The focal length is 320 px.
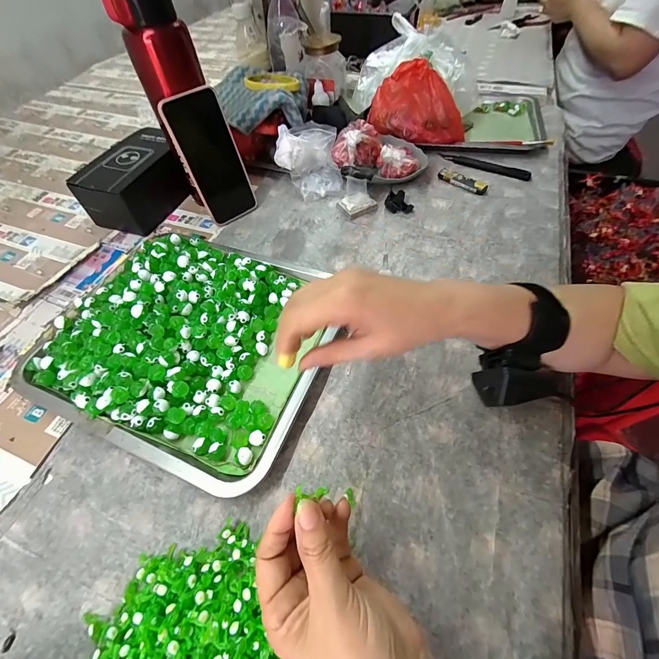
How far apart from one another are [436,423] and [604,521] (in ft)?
0.600

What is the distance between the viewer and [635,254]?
0.687m

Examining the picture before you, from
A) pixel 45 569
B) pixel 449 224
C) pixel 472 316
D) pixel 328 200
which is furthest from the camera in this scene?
pixel 328 200

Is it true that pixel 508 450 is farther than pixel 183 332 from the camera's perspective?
No

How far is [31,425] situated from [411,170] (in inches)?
23.02

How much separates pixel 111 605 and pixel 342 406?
0.766 ft

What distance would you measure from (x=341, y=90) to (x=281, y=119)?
169mm

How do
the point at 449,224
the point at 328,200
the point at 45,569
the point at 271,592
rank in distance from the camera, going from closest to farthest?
the point at 271,592
the point at 45,569
the point at 449,224
the point at 328,200

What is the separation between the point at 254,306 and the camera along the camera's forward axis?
1.254 feet

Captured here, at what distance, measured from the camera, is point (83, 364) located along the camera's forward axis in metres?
0.328

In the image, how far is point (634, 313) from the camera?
0.806 ft

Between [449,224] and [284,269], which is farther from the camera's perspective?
[449,224]

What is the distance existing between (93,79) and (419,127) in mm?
886

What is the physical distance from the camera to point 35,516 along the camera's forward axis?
283 mm

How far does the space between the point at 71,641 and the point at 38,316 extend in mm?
355

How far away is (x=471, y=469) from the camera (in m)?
0.281

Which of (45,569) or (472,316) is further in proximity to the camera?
(45,569)

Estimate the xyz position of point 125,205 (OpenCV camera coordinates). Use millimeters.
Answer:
(-286, -174, 456)

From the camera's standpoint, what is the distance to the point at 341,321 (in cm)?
20.5

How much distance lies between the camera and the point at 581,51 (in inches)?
30.98

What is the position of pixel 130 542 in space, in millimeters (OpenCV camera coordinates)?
(-163, 175, 267)

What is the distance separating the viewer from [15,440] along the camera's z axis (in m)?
0.325

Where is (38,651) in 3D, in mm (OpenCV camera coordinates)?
(-208, 229, 231)
